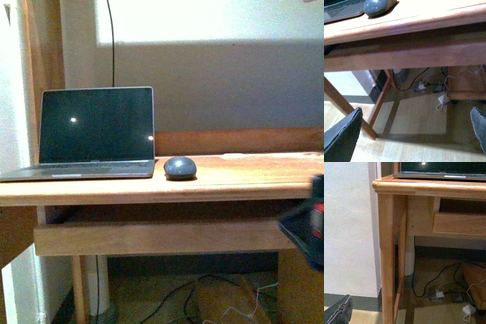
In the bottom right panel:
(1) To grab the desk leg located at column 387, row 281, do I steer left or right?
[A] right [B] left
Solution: [B] left
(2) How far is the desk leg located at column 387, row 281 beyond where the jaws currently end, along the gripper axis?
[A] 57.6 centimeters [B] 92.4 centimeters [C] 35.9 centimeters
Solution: [C] 35.9 centimeters
